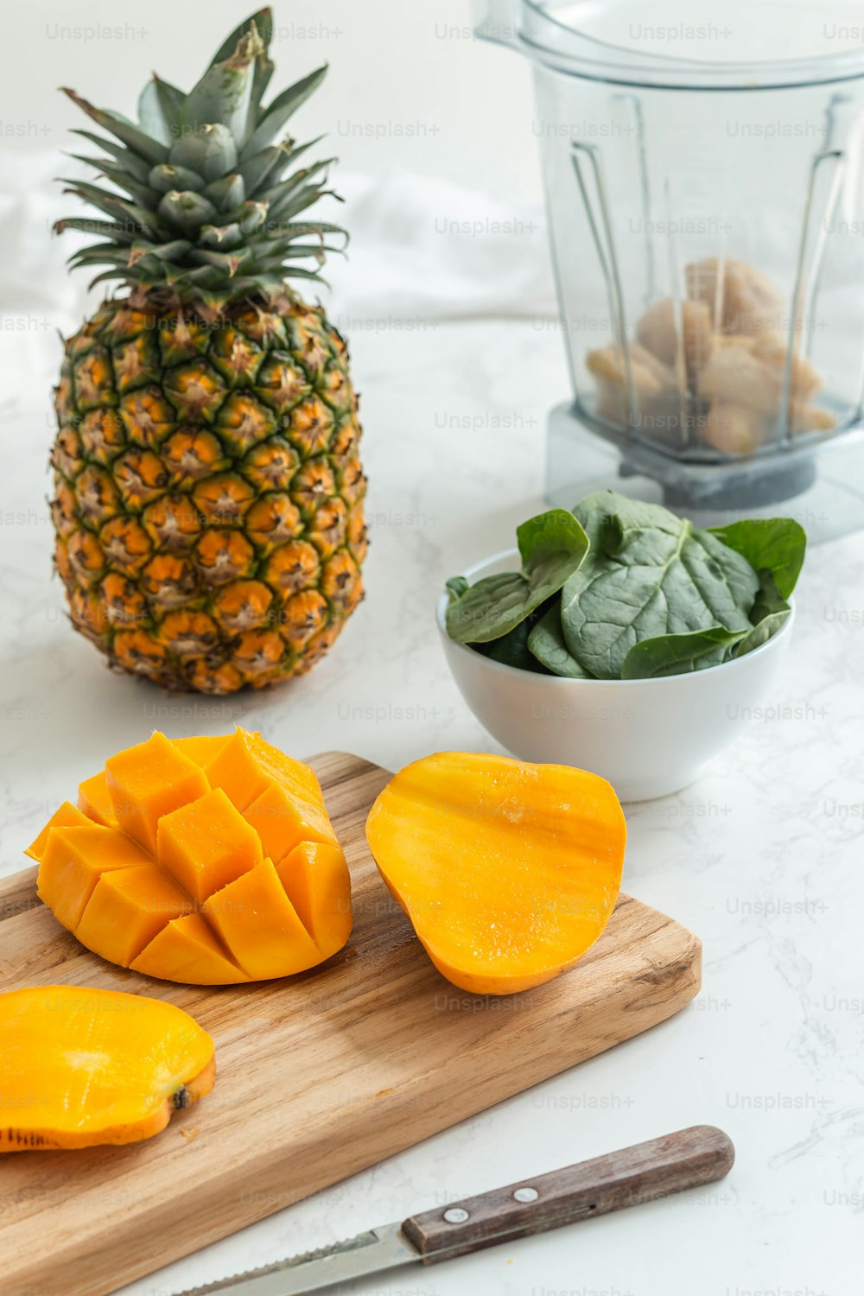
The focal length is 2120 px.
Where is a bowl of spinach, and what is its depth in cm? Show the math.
Position in the image: (625, 637)
Edge pixels: (451, 668), (793, 606)
Apparent span = √((793 - 451)² + (668 - 606)²) = 348 px
Physical span ≈ 12.1 cm
Distance from the camera = focal length × physical span / apparent span = 2120 × 12.1 / 348 = 73.7 cm
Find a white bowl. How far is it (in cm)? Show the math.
Position in the image: (614, 710)
Edge pixels: (459, 689), (757, 715)
Apparent span = √((757 - 459)² + (715 - 689)²) = 299 px
Physical span ≈ 10.4 cm
Distance from the camera = focal length × physical span / apparent span = 2120 × 10.4 / 299 = 73.7 cm
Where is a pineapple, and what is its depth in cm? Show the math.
Position in the image: (207, 393)
Edge pixels: (207, 689), (218, 51)
Apparent span = √((218 - 207)² + (689 - 51)²) = 638 px
Physical span ≈ 23.6 cm
Distance from the camera = focal length × physical span / apparent span = 2120 × 23.6 / 638 = 78.4 cm
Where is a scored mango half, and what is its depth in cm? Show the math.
Position in the image: (199, 862)
Edge pixels: (33, 844), (349, 880)
Apparent span = √((349 - 33)² + (880 - 844)²) = 318 px
Physical span ≈ 10.2 cm
Distance from the camera = focal length × physical span / apparent span = 2120 × 10.2 / 318 = 68.0 cm
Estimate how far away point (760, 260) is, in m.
0.92
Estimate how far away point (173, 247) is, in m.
0.77
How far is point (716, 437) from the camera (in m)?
0.94
